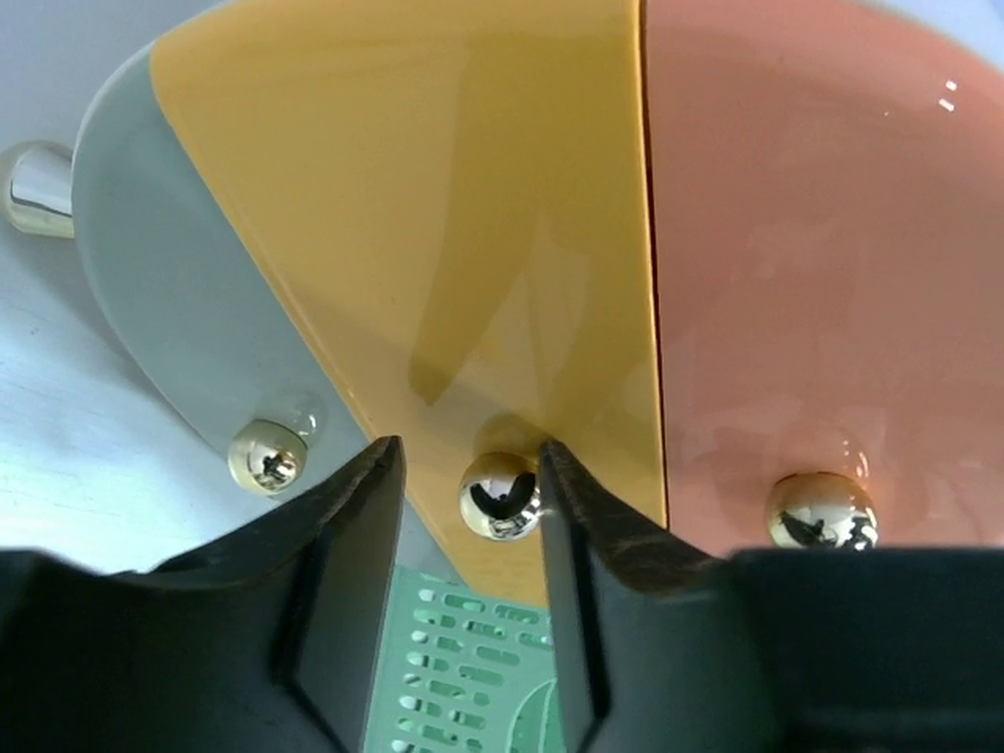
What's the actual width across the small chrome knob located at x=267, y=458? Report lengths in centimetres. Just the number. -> 2.1
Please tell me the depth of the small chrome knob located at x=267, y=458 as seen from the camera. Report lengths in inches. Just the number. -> 7.1
